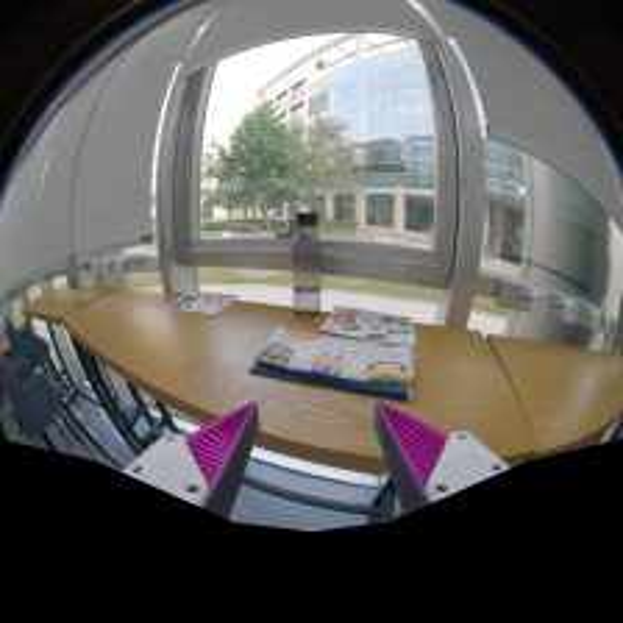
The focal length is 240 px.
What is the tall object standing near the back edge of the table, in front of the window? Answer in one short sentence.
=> It is a clear bottle with a dark cap.
Given the spot at pixel (404, 257) and the tall cylindrical bottle located at (307, 273), return the one farther from the camera.
=> the spot at pixel (404, 257)
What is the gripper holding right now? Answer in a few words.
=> Nothing, it's empty
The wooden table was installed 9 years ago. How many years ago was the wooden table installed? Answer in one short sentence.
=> The wooden table was installed 9 years ago.
Estimate the camera's range to the long wooden counter located at (196, 357).
=> 336 millimetres
I'm checking: the spot at pixel (351, 146) further than 1000 millimetres from the camera? Return a boolean.
=> false
depth from camera for the spot at pixel (196, 418)
=> 250 millimetres
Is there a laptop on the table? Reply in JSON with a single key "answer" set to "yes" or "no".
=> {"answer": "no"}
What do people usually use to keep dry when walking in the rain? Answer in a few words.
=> An umbrella or raincoat
